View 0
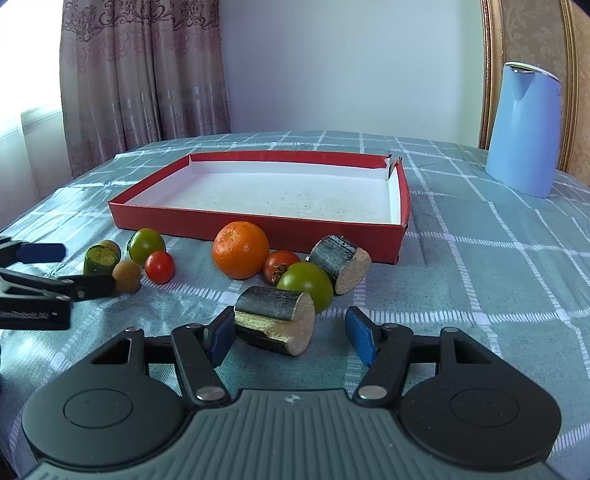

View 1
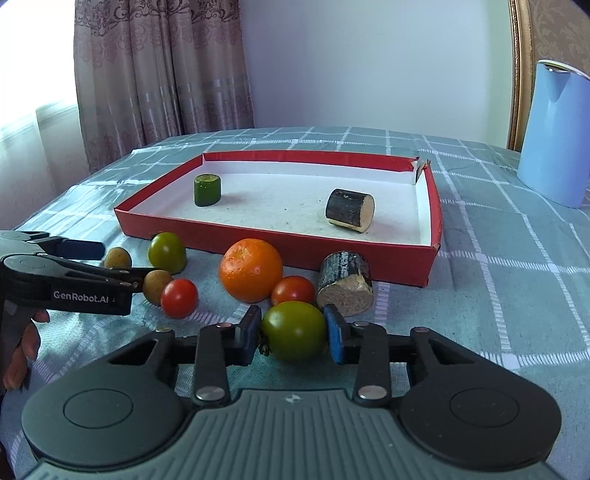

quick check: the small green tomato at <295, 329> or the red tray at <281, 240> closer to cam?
It's the small green tomato.
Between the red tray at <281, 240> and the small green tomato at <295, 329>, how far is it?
Around 0.09m, point to point.
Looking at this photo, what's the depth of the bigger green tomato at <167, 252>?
I'd estimate 0.20m.
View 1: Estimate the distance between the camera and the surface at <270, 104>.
It's 1.25m away.
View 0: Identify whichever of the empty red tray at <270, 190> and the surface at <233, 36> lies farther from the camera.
I think the surface at <233, 36>.
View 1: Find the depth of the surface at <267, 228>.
Its depth is about 0.26m.
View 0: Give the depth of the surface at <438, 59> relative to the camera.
The camera is 0.76m from the surface at <438, 59>.
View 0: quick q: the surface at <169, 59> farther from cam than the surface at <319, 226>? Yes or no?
yes
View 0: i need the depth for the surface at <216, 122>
That's 1.32m.
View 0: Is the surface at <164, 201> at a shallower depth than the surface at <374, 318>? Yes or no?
no
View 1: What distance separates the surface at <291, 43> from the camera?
1.00m from the camera.
